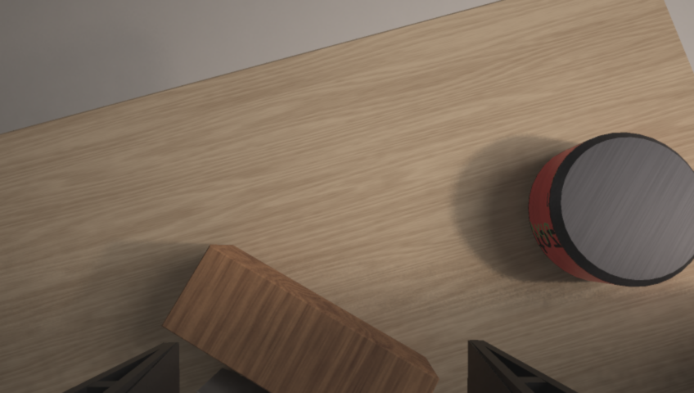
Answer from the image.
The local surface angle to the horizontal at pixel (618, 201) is 0°.
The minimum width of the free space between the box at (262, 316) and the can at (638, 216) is 4 inches.
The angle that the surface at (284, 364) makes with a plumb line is 90°.
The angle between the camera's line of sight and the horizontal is 83°.
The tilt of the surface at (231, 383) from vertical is 0°.
